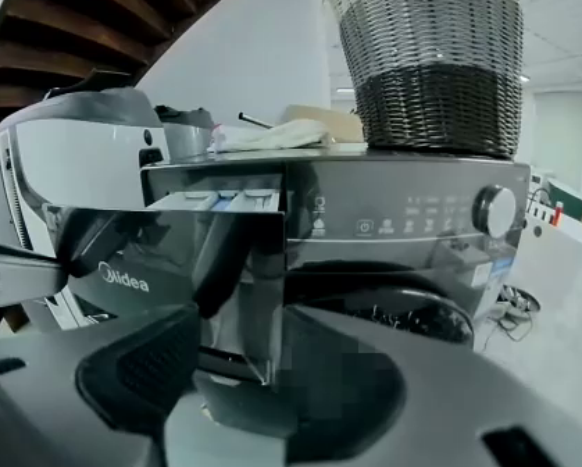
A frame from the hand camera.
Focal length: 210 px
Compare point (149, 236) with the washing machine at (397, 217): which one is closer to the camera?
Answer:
point (149, 236)
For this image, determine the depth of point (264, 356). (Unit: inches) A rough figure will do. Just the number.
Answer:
5
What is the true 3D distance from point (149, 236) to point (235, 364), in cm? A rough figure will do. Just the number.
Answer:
10
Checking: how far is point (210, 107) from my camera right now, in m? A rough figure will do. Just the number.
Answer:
1.37
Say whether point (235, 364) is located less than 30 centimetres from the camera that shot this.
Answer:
Yes
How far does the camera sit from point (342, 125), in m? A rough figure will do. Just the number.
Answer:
1.44
